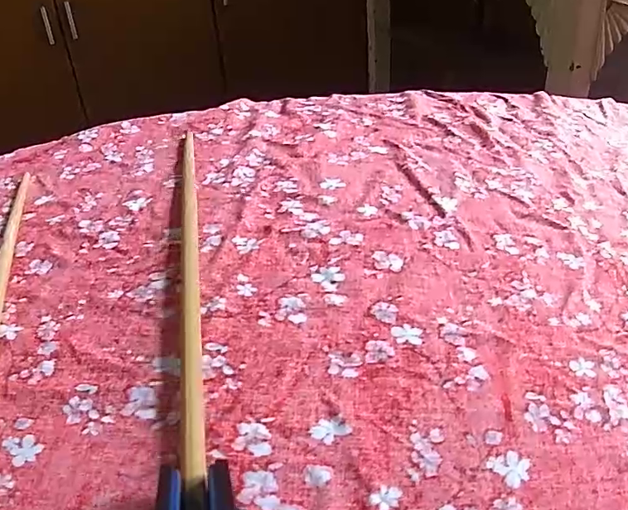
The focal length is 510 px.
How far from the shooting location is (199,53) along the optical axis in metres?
1.218

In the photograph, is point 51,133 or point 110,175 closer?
point 110,175

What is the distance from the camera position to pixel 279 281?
182 millimetres

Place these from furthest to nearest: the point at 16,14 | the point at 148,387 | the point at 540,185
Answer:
the point at 16,14 > the point at 540,185 > the point at 148,387

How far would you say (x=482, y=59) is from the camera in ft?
3.138

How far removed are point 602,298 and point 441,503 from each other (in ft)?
0.396

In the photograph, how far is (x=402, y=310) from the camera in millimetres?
172

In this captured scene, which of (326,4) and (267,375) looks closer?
(267,375)

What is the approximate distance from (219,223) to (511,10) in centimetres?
143.2

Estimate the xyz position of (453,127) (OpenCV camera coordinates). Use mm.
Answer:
(87, -79, 298)

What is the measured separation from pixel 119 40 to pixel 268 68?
39.1 centimetres

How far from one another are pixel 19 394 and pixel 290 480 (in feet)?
0.294

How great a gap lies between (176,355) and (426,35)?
1107 mm

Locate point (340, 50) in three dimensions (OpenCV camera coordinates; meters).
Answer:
(0.098, -0.567, 1.335)

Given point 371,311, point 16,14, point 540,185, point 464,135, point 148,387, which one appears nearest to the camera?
point 148,387

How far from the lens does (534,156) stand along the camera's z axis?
276 mm

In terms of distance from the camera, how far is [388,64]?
128.5 centimetres

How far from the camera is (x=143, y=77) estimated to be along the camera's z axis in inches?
47.38

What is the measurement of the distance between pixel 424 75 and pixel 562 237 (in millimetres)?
944

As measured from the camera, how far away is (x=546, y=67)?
673 mm

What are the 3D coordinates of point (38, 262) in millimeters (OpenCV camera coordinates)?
(-112, 0, 188)

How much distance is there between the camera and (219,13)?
117.0cm
